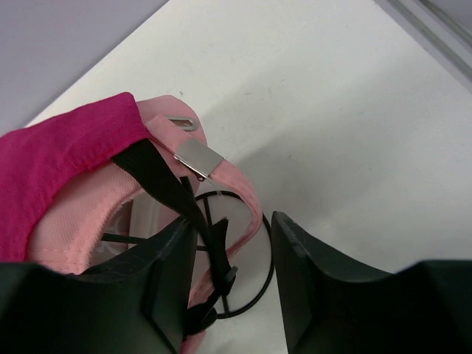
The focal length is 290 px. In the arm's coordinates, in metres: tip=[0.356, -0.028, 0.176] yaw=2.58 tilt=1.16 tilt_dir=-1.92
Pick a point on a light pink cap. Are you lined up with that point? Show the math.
Light pink cap: at (81, 214)
Where the gripper would land if lowered straight down: (303, 230)
Error right in the picture ≈ -0.047 m
Error up in the picture ≈ -0.004 m
Picture right, in the arm's axes = (cos(yaw), sin(yaw)) = (cos(2.58), sin(2.58)) = (-0.846, 0.533)
Picture up, in the arm's axes = (-sin(yaw), cos(yaw)) = (-0.533, -0.846)
Move = error right × picture right + error up × picture up = -0.047 × (-0.846, 0.533) + (-0.004) × (-0.533, -0.846) = (0.042, -0.022) m
Goal = tip + move = (0.356, -0.028) + (0.042, -0.022) = (0.398, -0.050) m
Length of the move = √(0.042² + (-0.022)²) = 0.047 m
Lined up (within 0.02 m)? 0.047 ≥ 0.02, so no
